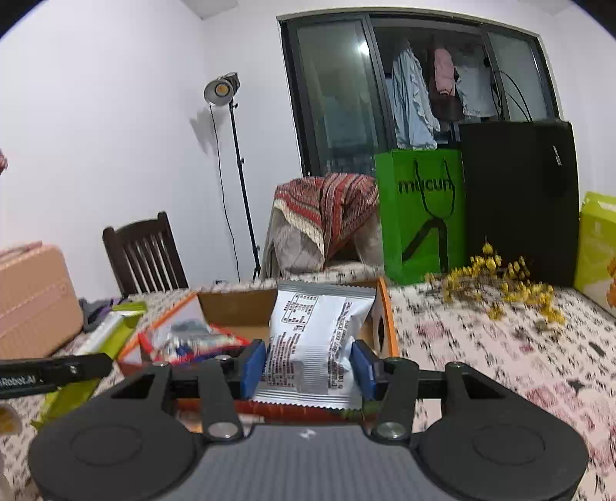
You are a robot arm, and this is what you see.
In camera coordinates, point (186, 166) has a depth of 146.1 cm.
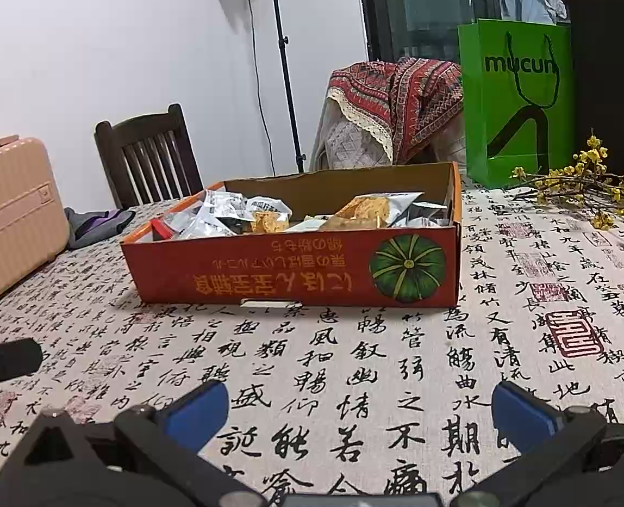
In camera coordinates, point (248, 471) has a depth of 19.8 cm.
